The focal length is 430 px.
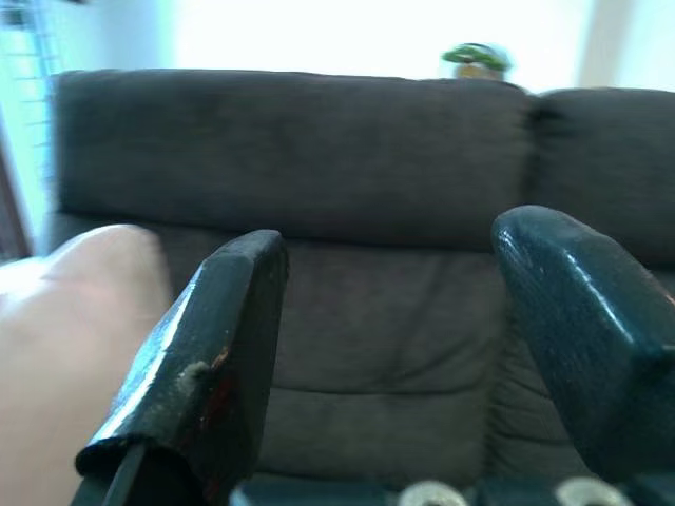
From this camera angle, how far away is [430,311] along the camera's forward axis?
1.806 ft

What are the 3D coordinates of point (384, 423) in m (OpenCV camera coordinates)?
(0.060, 0.233, 0.548)

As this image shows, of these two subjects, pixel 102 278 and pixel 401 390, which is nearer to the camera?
pixel 102 278

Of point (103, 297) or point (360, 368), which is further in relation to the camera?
point (360, 368)

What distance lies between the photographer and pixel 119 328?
38.0 cm

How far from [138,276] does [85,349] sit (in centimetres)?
10.4

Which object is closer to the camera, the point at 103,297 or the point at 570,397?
the point at 570,397

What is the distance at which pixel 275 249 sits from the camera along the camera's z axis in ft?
0.278

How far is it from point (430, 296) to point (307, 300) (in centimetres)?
16.1

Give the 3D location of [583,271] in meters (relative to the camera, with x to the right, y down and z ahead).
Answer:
(0.038, 0.004, 0.066)

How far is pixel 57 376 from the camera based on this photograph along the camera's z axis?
315mm

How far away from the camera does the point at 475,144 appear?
0.514 metres

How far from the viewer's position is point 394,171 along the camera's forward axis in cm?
51.8

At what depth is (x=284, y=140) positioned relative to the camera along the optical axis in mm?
529

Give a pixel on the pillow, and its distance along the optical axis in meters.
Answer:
(62, 348), 0.329 meters

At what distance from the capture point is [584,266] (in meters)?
0.066

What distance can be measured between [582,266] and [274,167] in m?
0.492
